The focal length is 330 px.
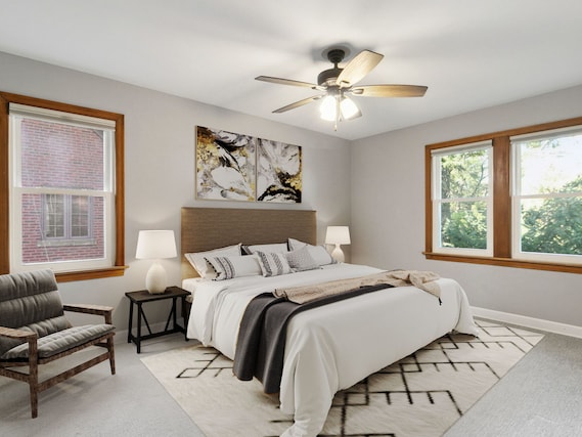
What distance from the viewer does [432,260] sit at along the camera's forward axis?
4.81m

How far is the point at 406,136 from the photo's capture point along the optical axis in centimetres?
507

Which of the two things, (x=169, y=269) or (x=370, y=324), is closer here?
(x=370, y=324)

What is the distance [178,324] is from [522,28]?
4.13 m

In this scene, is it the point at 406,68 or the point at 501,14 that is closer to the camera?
the point at 501,14

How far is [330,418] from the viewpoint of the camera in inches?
82.0

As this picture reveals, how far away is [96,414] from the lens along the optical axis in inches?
81.5

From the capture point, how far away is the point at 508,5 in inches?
87.6

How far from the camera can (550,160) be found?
12.8 ft

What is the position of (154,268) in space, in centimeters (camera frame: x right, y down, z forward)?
(-139, 51, 333)

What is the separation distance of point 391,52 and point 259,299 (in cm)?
231

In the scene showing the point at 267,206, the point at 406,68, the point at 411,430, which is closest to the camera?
the point at 411,430

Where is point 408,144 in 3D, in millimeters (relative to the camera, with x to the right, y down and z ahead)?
(1760, -1107, 5048)

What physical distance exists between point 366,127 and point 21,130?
420 cm

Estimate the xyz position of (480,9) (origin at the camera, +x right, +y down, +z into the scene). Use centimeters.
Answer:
(126, -140, 227)

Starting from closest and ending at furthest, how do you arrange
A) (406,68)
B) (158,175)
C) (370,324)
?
(370,324) → (406,68) → (158,175)

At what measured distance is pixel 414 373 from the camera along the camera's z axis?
8.90ft

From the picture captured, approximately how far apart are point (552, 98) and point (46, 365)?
5.68m

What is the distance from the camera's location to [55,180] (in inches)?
121

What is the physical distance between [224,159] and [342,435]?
3.23m

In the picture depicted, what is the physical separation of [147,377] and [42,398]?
2.25ft

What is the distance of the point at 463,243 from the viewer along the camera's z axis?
4.58 metres

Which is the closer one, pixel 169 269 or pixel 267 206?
pixel 169 269
